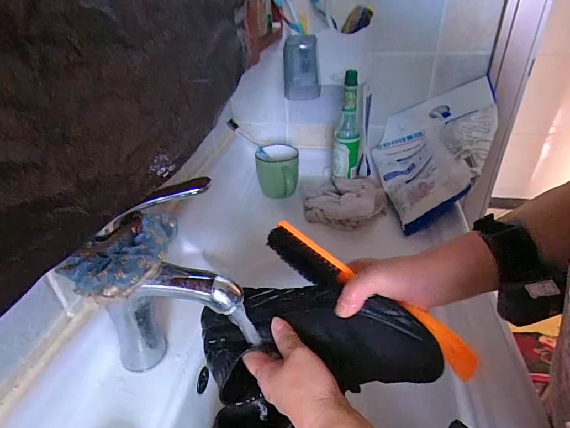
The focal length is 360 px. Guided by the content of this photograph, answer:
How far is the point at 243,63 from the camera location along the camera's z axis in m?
0.425

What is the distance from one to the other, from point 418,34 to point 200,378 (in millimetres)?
693

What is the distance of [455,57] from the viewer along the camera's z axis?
699 millimetres

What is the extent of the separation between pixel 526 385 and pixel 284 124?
64.1 cm

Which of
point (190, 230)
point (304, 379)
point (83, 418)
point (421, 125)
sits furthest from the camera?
point (421, 125)

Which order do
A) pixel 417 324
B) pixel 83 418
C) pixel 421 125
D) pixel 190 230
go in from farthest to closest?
pixel 421 125 → pixel 190 230 → pixel 83 418 → pixel 417 324

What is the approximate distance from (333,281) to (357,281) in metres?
0.035

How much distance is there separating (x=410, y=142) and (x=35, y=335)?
71.1 cm

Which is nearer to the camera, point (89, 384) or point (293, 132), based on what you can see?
point (89, 384)

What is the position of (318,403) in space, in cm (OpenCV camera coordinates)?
(2.6, 14.7, 28.1)

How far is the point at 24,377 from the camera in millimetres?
330

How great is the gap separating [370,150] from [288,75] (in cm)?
25.0

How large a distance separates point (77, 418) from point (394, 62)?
74.2 centimetres

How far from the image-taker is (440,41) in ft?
2.275

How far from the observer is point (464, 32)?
680 mm

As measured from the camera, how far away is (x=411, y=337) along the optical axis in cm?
32.4

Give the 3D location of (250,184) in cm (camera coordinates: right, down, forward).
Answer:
(-7.6, -6.4, 80.1)

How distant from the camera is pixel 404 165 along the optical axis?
73.5cm

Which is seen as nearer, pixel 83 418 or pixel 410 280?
pixel 410 280

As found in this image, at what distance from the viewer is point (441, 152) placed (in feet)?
2.140

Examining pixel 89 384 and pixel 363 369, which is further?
pixel 89 384

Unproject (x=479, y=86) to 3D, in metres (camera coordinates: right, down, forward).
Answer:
(0.379, -0.248, 0.705)

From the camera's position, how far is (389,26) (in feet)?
2.180
